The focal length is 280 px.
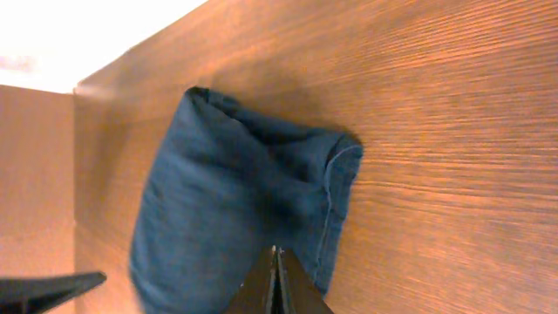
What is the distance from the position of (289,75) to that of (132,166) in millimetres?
422

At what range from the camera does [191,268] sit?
1.094ft

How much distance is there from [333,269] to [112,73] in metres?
0.65

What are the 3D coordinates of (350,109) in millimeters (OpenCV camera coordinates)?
(64, -40, 243)

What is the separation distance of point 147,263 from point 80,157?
2.073ft

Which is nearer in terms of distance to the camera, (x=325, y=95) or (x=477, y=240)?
(x=477, y=240)

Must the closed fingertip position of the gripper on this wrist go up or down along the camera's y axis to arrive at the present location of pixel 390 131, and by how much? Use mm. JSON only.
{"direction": "up", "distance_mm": 54}

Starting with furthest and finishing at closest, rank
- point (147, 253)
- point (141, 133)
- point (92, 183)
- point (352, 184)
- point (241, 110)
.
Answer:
point (92, 183), point (141, 133), point (147, 253), point (241, 110), point (352, 184)

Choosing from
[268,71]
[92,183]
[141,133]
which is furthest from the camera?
[92,183]

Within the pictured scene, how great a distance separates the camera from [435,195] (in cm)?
19.8

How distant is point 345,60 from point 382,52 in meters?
0.03

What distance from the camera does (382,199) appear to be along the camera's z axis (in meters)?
0.22

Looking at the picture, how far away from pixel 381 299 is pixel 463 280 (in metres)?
0.06

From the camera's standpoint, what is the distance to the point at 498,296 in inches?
6.83

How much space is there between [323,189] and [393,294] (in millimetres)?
98

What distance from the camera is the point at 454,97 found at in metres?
0.19

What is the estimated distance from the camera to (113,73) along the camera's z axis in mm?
640

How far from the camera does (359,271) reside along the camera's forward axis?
0.24m

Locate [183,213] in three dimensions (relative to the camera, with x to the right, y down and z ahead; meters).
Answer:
(-0.114, 0.070, 0.346)

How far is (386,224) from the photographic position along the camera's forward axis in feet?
0.72

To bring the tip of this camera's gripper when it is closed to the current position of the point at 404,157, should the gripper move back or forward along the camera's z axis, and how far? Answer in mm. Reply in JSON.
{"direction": "forward", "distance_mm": 117}

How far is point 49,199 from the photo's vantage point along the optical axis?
83.9 cm

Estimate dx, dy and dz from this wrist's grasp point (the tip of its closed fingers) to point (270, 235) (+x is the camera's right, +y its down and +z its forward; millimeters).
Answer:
(-6, 47, 194)

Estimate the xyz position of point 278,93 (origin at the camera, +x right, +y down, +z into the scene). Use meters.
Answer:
(0.002, -0.066, 0.299)

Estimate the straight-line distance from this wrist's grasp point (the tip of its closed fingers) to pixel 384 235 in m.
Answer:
0.16

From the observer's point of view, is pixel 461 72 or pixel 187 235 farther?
pixel 187 235

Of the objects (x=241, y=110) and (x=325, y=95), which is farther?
(x=241, y=110)
